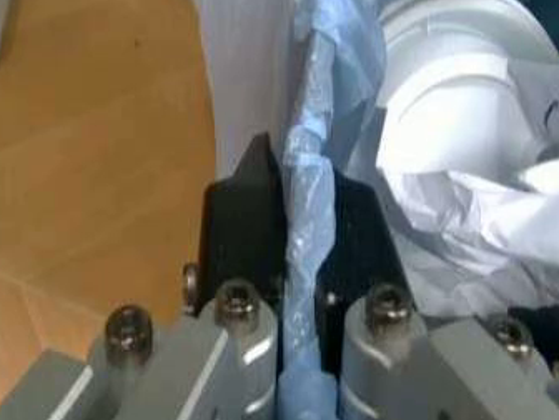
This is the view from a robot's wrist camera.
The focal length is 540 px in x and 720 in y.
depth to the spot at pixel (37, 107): 73.9cm
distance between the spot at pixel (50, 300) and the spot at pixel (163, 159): 23.0cm
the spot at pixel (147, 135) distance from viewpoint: 81.5cm
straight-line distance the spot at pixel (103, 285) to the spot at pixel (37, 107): 21.4cm
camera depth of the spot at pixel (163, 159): 82.1cm
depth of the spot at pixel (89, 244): 73.9cm
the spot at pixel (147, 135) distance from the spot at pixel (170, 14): 17.3cm
